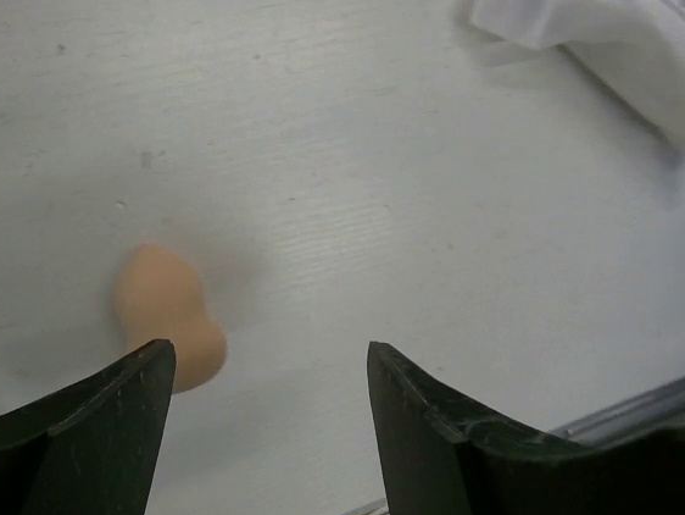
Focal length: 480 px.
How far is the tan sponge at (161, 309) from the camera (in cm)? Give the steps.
Actual span ≈ 5.6 cm
Endpoints: (136, 249), (195, 387)
Span in pixels = √((195 − 136)² + (387 − 249)²) = 150 px
Distance from the camera = focal length × actual span / span in pixels = 480 × 5.6 / 150 = 17.9 cm
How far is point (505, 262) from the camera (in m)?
0.24
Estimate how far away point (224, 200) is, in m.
0.19
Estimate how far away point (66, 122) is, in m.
0.17
